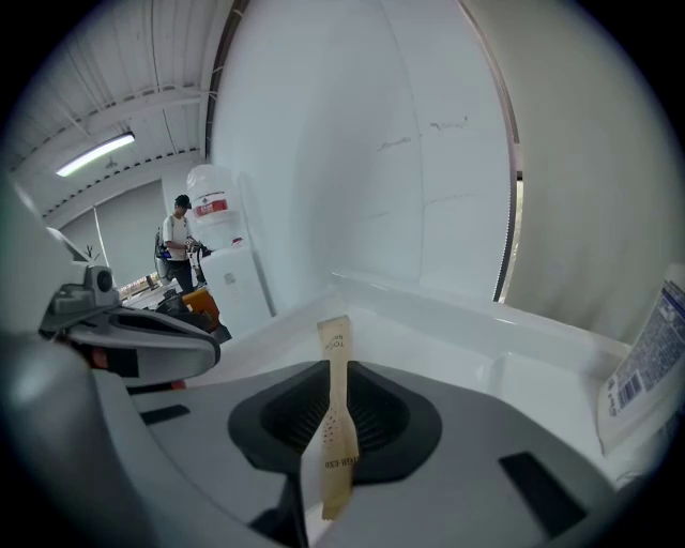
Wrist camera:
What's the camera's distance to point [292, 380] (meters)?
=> About 0.074 m.
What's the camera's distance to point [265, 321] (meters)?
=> About 0.228 m.
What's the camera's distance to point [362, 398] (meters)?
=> About 0.081 m.
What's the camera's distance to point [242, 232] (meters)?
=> About 0.812 m.
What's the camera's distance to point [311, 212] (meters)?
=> About 0.344 m.
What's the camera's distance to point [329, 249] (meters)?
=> About 0.344 m.
